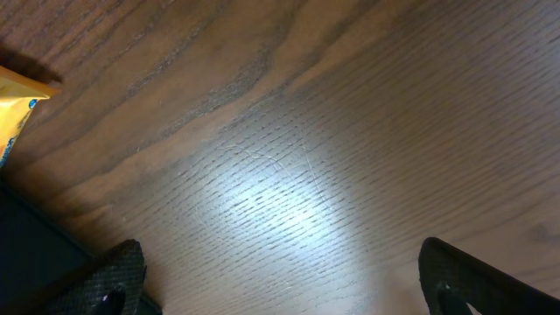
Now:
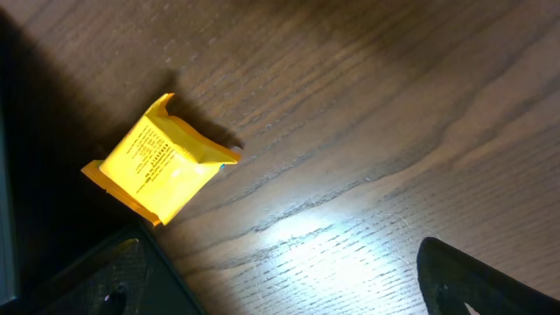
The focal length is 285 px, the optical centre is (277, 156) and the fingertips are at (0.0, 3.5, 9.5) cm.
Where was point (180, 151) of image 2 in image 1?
out of view
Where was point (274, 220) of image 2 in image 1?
[119, 160]
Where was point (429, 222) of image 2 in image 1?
[270, 150]
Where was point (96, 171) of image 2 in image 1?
out of view
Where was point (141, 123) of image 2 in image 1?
out of view
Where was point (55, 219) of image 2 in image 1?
out of view
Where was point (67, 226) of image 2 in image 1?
out of view
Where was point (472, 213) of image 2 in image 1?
[308, 138]
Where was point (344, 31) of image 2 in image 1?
out of view
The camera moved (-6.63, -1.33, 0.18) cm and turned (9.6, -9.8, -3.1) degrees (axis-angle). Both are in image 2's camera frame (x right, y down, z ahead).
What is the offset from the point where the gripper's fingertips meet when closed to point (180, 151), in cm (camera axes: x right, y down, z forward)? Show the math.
Same point in image 1: out of view, so can't triangulate
Estimated depth: about 15.3 cm
Right of the camera = (x - centre x) * depth / focal length = (180 - 277) * 15.3 / 285 = -5.2 cm
Down from the camera = (y - centre y) * depth / focal length = (151 - 156) * 15.3 / 285 = -0.3 cm
From the fingertips = (right, down, depth) - fingertips = (-5.2, -0.3, 15.3) - (0.0, 3.5, 9.5) = (-5.2, -3.8, 5.8) cm
If I closed now, would that point be between the fingertips? no
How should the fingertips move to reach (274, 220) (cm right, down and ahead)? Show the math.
Same point in image 1: (119, 160)
Lens distortion: small
Without the rotation = (119, 160) rotated by (-9.6, 9.8, 3.1) degrees = (175, 199)
Shift in x = 175 - 274 = -99 px
Pixels from centre = 175 - 277 = -102 px
Depth = (focal length * move right - pixels from centre * move ahead) / shift = (285 * (-6.63) - (-102) * 0.18) / (-99) = (-1889.55 - (-18.36)) / (-99) = -1871.19 / (-99) = 18.9 cm
Right of the camera = (x - centre x) * depth / focal length = (274 - 277) * 18.9 / 285 = -0.2 cm
Down from the camera = (y - centre y) * depth / focal length = (220 - 156) * 18.9 / 285 = 4.2 cm
From the fingertips = (right, down, depth) - fingertips = (-0.2, 4.2, 18.9) - (0.0, 3.5, 9.5) = (-0.2, 0.7, 9.4) cm
If I closed now, would that point be between the fingertips? no
